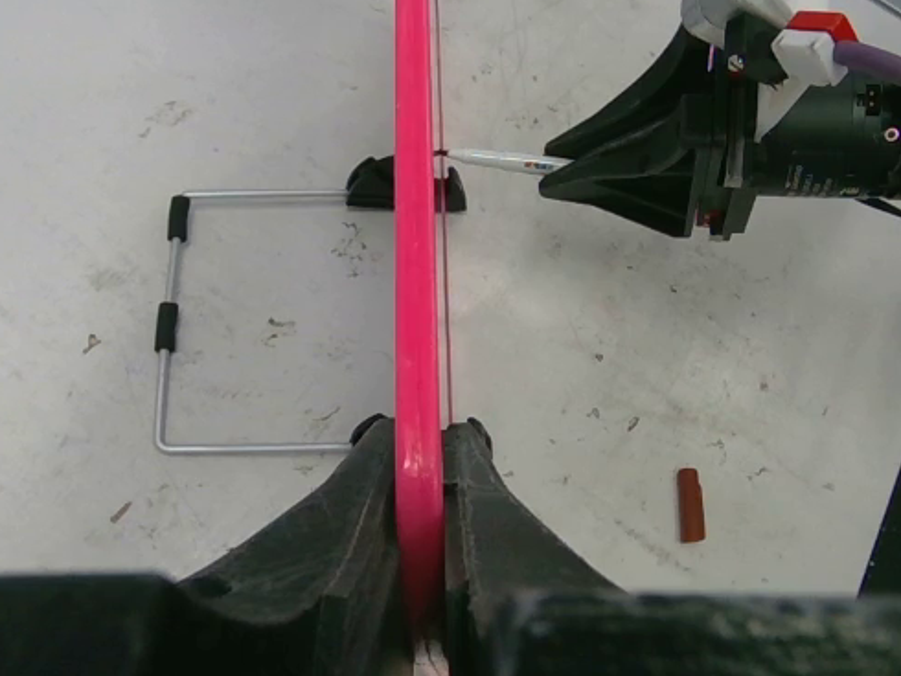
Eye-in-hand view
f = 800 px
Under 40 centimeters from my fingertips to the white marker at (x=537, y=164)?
Yes.
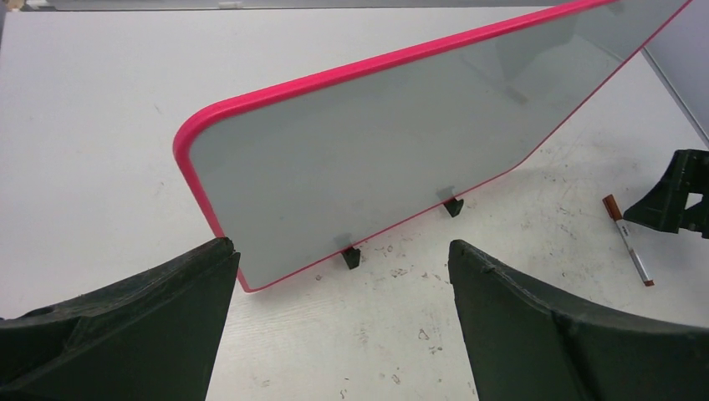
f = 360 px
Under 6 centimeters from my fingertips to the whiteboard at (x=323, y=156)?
No.
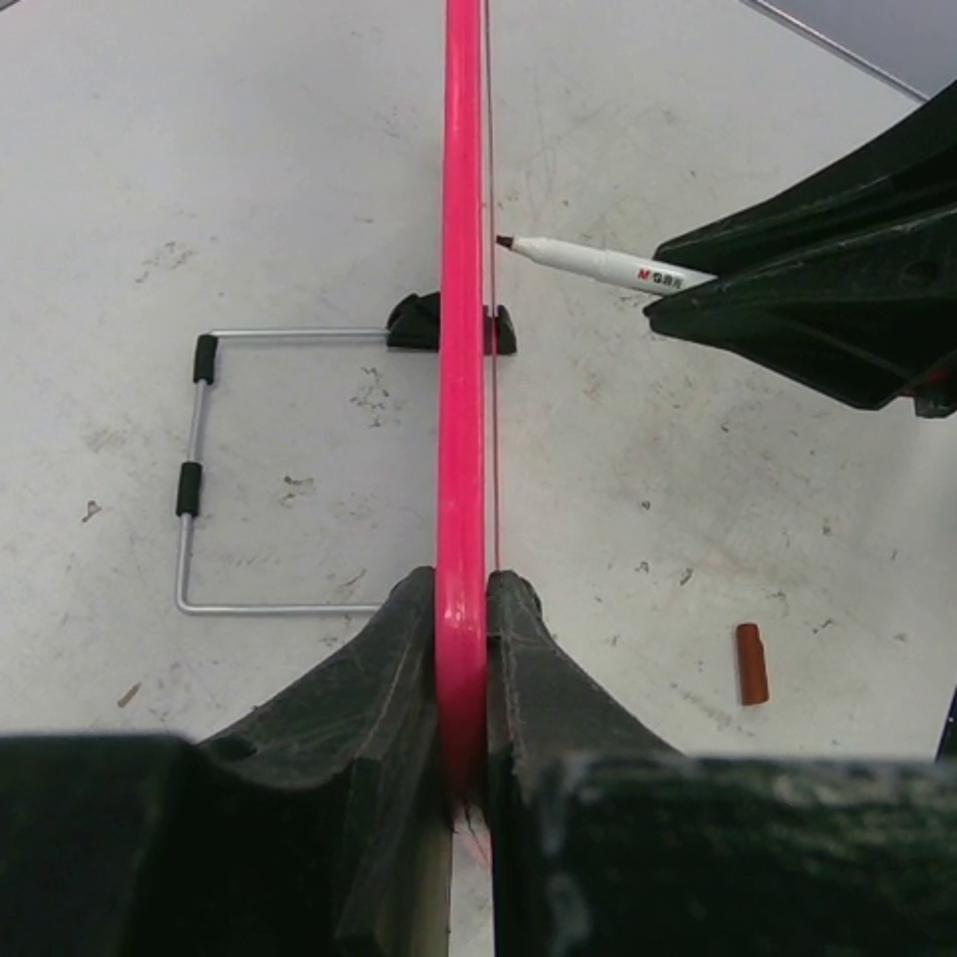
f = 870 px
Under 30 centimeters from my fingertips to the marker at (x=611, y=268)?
Yes.
